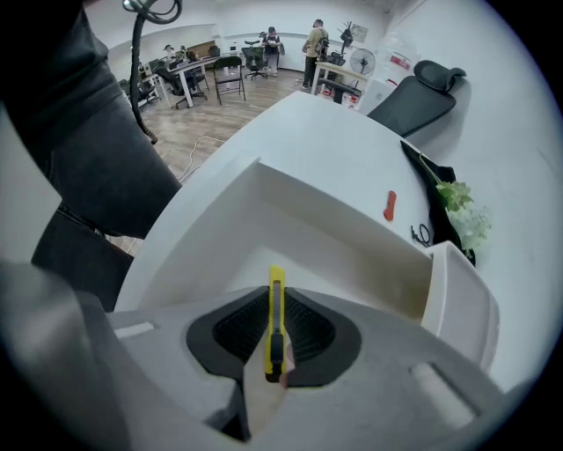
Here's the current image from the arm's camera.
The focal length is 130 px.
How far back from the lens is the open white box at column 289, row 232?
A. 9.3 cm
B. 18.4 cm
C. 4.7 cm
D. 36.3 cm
B

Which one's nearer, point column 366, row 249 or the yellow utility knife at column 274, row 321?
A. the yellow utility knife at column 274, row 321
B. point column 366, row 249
A

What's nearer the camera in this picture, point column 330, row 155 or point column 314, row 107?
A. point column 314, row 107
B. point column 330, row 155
B

